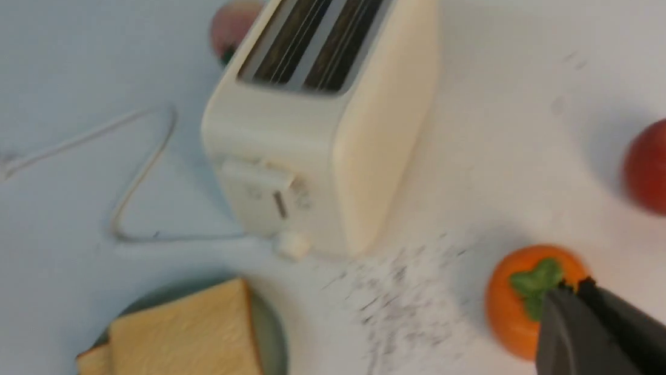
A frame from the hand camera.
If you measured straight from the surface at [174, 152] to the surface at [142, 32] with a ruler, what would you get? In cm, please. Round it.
24 cm
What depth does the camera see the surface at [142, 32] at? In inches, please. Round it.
31 in
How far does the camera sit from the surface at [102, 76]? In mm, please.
739 mm
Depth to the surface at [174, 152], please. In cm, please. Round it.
63 cm
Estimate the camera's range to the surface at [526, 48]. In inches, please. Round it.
24 in
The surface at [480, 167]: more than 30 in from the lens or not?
nope
